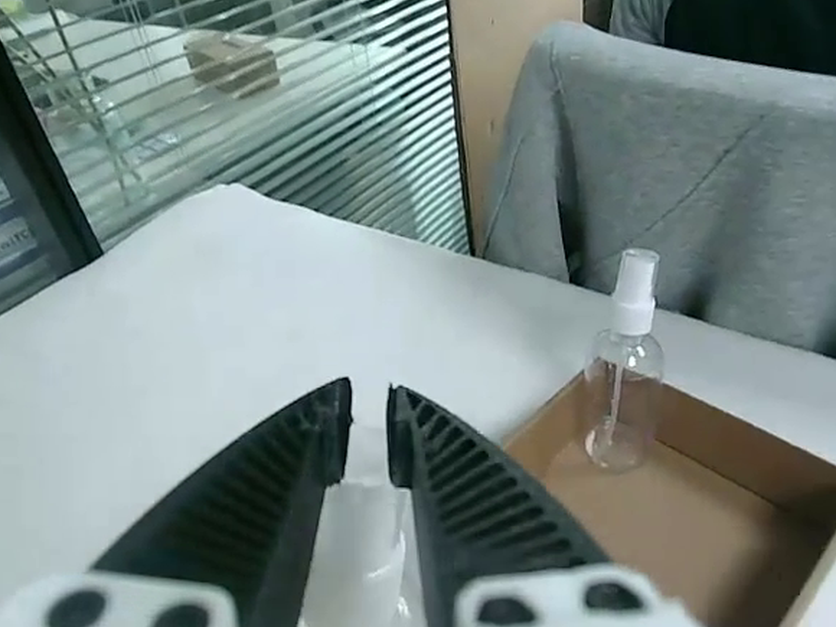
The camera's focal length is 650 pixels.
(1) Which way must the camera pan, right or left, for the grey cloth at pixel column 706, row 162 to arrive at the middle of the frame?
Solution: right
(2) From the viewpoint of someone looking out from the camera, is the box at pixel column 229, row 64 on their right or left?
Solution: left
